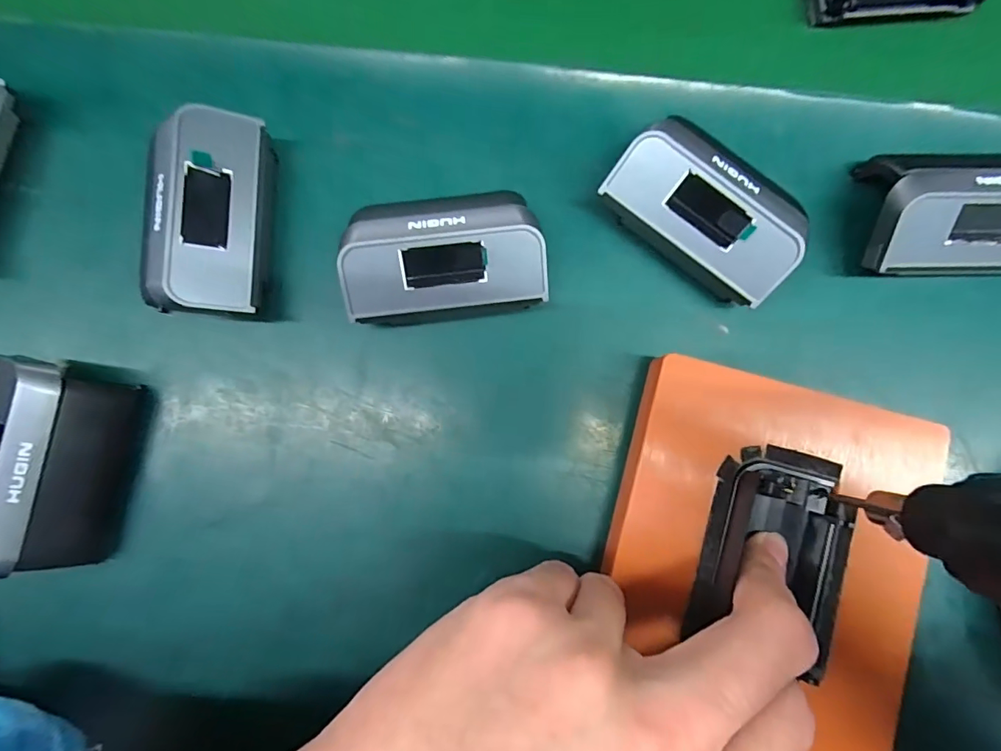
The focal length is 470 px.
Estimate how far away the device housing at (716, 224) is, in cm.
18.1
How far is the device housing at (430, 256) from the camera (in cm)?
17.7
